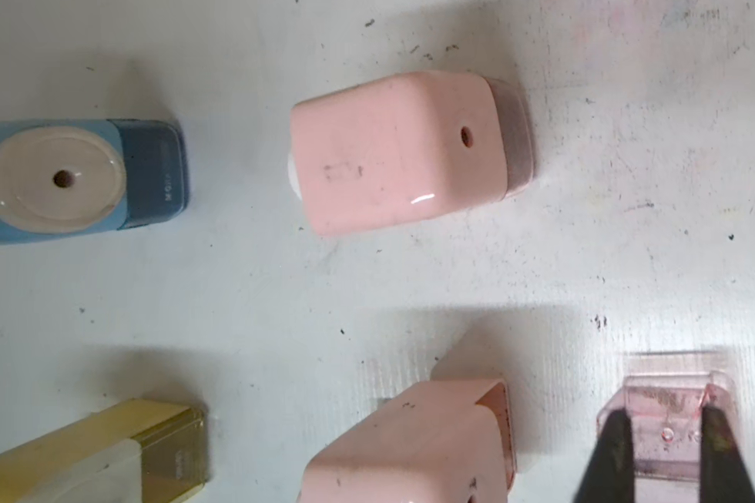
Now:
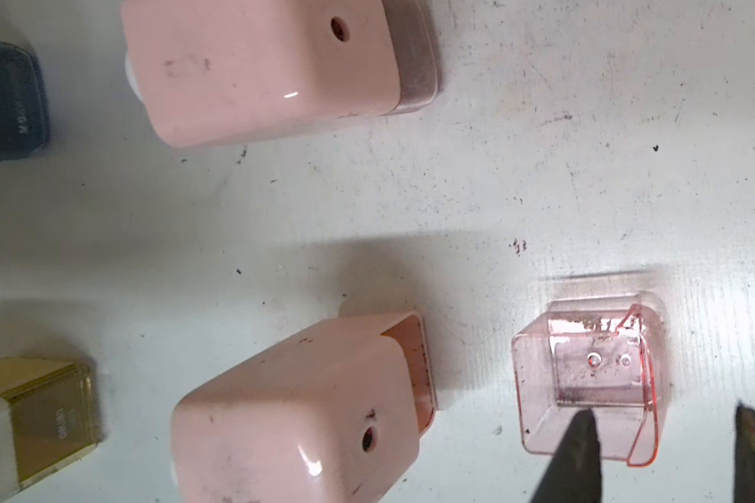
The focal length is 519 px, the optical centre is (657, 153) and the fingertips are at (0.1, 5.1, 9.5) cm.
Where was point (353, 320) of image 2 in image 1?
[446, 385]
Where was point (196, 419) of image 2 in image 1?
[325, 481]
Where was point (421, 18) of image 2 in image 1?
[521, 112]
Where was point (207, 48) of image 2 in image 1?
[361, 157]
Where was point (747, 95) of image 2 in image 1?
out of view
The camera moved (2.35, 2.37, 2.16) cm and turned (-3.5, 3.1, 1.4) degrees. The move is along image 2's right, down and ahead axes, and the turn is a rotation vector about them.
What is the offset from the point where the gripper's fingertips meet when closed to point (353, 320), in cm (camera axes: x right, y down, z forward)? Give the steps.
Match in image 1: (446, 385)
Lens distortion: small
Without the rotation = (446, 385) rotated by (3.5, -3.1, -1.4) degrees = (424, 358)
Disparity in x = 424 - 353 = 71 px
Pixels from centre = 424 - 657 = -233 px
Depth = (focal length * move right - pixels from centre * move ahead) / disparity = (519 * 2.35 - (-233) * 2.16) / 71 = (1219.65 - (-503.28)) / 71 = 1722.93 / 71 = 24.3 cm
Right of the camera: about -14.3 cm
Down from the camera: about 7.3 cm
From the fingertips = (right, down, depth) - fingertips = (-14.3, 7.3, 24.3) - (0.1, 5.1, 9.5) = (-14.4, 2.2, 14.8) cm
Between the fingers? no
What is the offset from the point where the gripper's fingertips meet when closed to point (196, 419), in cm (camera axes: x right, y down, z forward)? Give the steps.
Match in image 1: (325, 481)
Lens distortion: small
Without the rotation = (325, 481) rotated by (3.5, -3.1, -1.4) degrees = (305, 457)
Disparity in x = 305 - 196 = 109 px
Pixels from centre = 305 - 657 = -352 px
Depth = (focal length * move right - pixels from centre * move ahead) / disparity = (519 * 2.35 - (-352) * 2.16) / 109 = (1219.65 - (-760.32)) / 109 = 1979.97 / 109 = 18.2 cm
Right of the camera: about -16.2 cm
Down from the camera: about 8.7 cm
From the fingertips = (right, down, depth) - fingertips = (-16.2, 8.7, 18.2) - (0.1, 5.1, 9.5) = (-16.3, 3.6, 8.7) cm
Between the fingers? no
